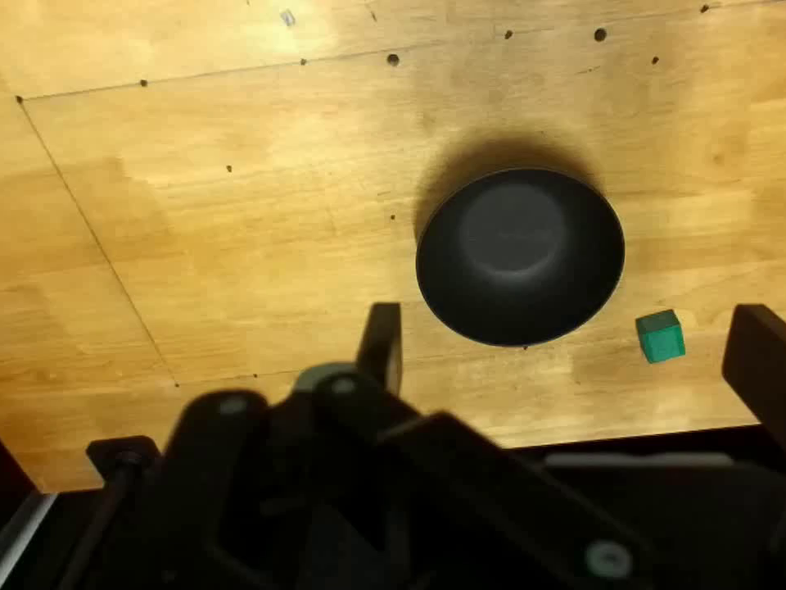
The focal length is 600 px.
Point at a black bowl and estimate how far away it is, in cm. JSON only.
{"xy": [517, 254], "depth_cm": 54.8}
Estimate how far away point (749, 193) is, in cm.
52.8
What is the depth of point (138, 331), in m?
0.605
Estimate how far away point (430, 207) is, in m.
0.532
